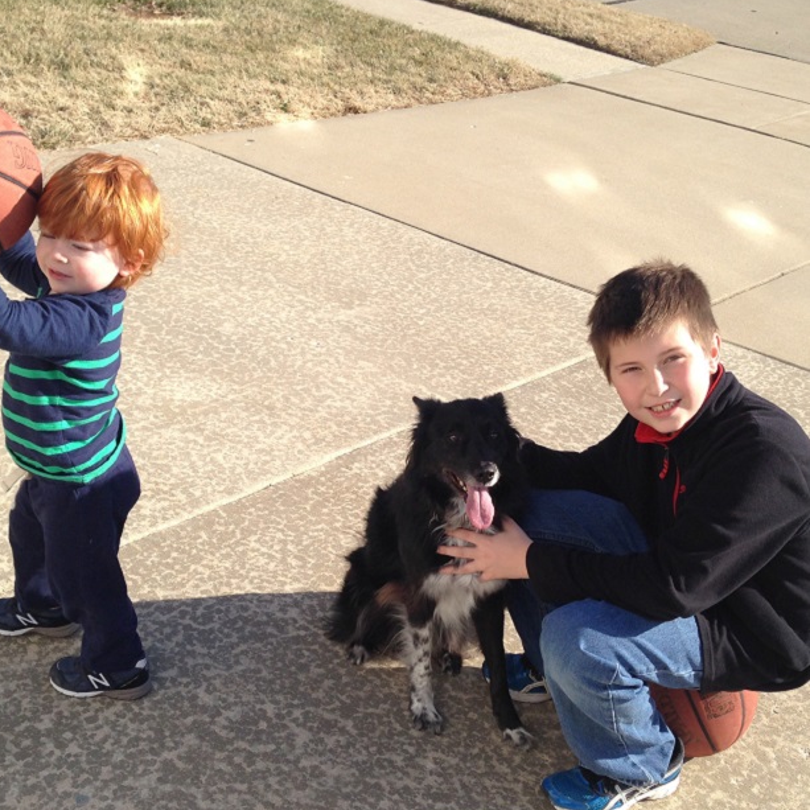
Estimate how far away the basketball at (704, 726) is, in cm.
301.8
